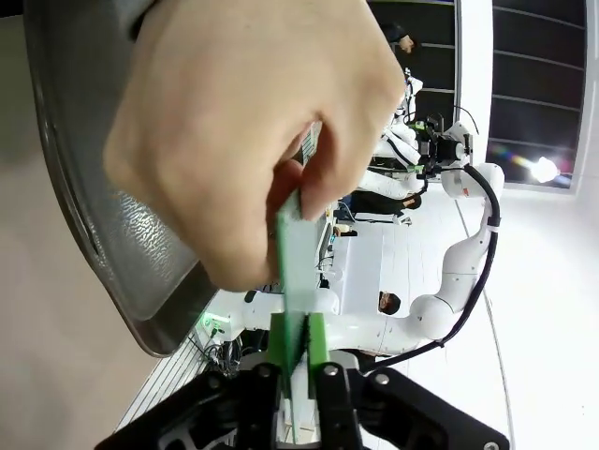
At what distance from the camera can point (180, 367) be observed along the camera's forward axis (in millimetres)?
871

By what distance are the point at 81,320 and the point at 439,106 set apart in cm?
476.1

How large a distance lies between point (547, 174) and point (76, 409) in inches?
216.07

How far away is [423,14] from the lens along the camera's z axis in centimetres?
359.3

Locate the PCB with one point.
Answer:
(298, 254)

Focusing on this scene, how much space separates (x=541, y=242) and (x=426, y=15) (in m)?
3.203

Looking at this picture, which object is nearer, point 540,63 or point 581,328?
point 581,328

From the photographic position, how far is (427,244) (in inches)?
143.10

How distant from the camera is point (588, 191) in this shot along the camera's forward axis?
365.8 centimetres

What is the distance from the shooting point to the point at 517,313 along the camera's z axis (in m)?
2.664

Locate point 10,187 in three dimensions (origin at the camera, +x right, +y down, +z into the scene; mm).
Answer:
(-319, -47, 273)

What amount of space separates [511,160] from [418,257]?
7.693 ft

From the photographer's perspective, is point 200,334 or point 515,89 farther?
point 515,89

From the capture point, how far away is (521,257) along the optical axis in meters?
3.200

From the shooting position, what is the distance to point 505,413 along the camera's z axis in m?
1.964

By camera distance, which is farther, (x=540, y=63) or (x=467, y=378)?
(x=540, y=63)

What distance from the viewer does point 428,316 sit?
820mm

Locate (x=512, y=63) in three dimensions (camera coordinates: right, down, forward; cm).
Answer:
(285.6, -223.3, 351.2)
